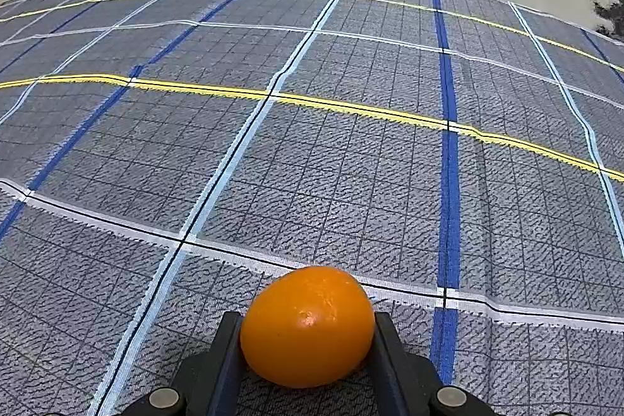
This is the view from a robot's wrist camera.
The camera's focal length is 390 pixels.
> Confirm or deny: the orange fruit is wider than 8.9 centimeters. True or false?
false
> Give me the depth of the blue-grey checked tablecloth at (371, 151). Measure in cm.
18.4
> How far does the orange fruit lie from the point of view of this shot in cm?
9.5
